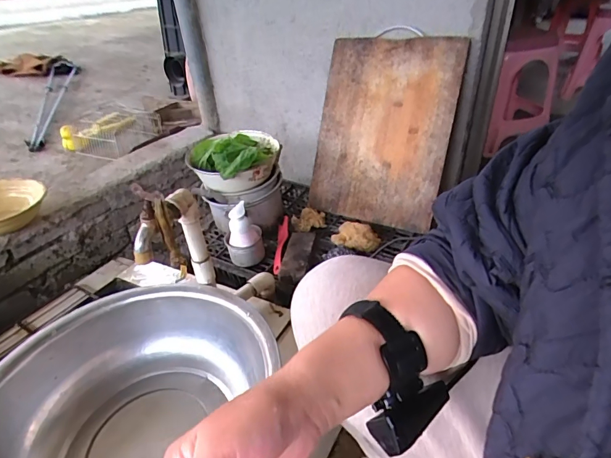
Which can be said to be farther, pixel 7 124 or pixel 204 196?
pixel 7 124

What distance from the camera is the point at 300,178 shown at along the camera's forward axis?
4.022 ft

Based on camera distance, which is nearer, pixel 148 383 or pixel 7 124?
pixel 148 383

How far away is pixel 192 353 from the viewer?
0.627 m

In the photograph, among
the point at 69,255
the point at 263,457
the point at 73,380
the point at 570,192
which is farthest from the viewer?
the point at 69,255

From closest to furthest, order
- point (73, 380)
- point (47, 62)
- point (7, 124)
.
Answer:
point (73, 380) < point (7, 124) < point (47, 62)

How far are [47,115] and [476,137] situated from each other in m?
1.407

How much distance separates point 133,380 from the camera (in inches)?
24.41

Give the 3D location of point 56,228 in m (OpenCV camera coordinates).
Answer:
(-0.545, -0.001, 0.880)

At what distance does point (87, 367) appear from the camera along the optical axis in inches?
22.94

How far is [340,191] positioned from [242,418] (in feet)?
2.419

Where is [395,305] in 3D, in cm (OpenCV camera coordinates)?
(7.0, 6.0, 31.4)

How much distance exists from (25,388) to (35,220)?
427 mm

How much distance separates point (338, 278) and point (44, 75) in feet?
6.103

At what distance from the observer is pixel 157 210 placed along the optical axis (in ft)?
1.535

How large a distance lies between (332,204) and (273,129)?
0.368 m

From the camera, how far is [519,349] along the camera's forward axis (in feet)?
0.687

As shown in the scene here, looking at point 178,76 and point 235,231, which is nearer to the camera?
point 235,231

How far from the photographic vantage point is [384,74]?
84.8 centimetres

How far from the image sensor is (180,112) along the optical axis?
1409mm

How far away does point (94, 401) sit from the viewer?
1.887 feet

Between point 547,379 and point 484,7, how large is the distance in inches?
30.05

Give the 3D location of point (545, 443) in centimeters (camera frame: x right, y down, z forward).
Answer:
(10.6, 9.5, 17.8)
